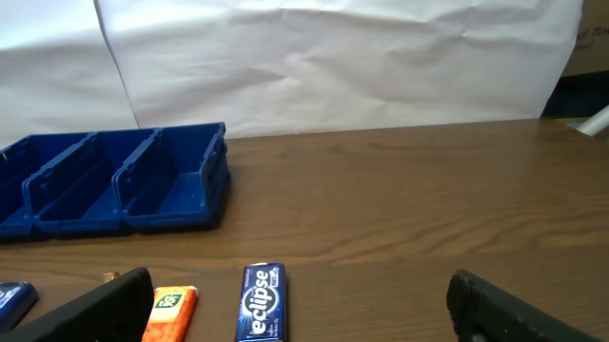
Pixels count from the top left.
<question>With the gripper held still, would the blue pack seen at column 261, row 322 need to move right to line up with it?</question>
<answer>Yes.</answer>
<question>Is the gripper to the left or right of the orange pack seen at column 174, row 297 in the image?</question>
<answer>Right.</answer>
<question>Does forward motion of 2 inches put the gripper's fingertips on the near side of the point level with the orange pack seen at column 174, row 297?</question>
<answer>Yes.</answer>
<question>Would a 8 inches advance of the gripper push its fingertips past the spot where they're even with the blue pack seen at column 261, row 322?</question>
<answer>Yes.</answer>
